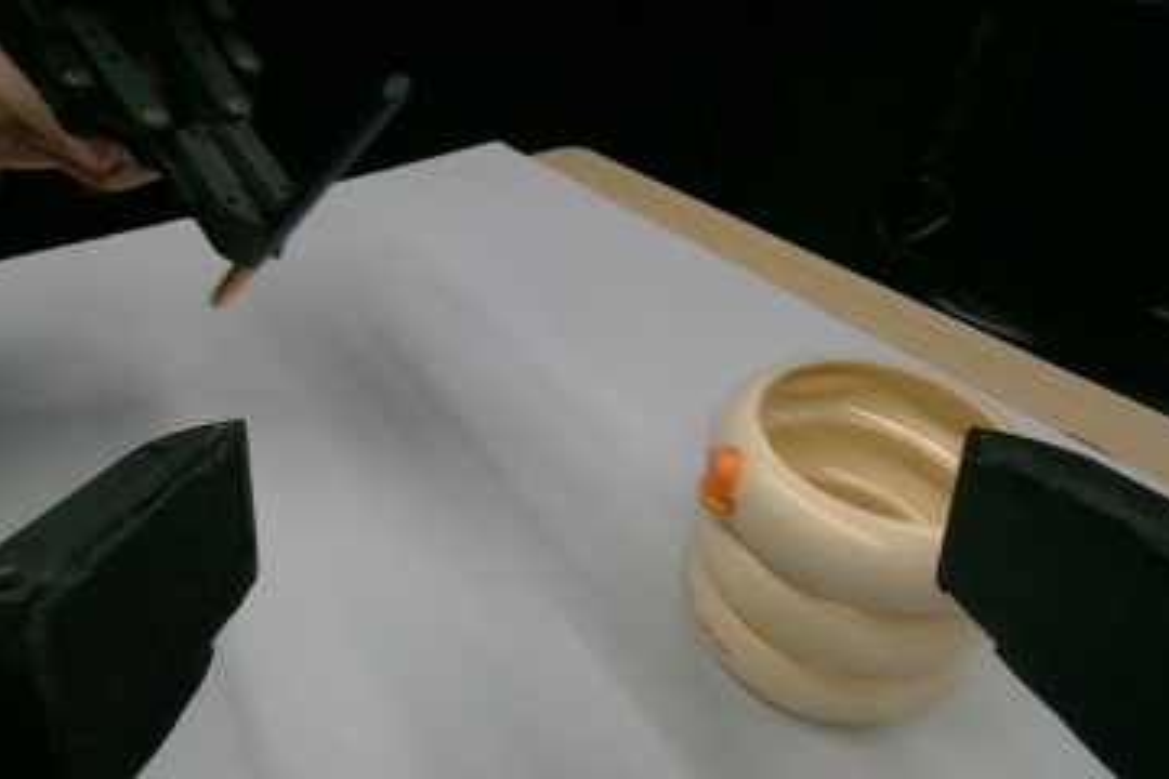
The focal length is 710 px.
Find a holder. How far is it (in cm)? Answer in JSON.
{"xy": [829, 537], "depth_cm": 19.6}
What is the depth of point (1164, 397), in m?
1.464
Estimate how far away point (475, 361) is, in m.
0.419
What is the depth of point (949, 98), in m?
1.483
